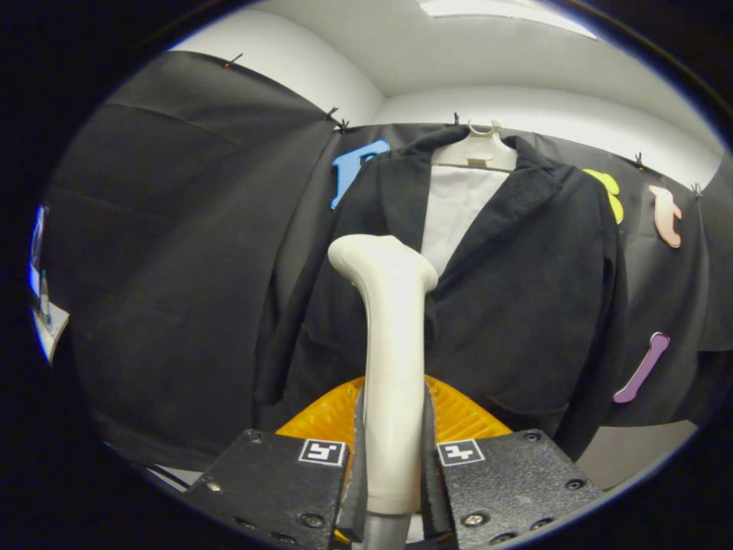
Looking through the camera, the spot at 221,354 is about 740 millimetres away.
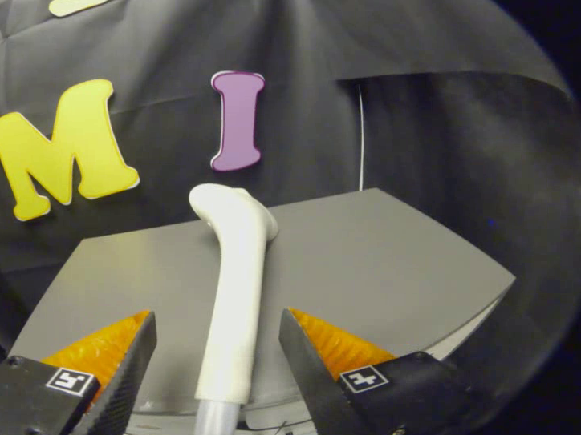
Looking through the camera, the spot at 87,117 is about 389 millimetres away.
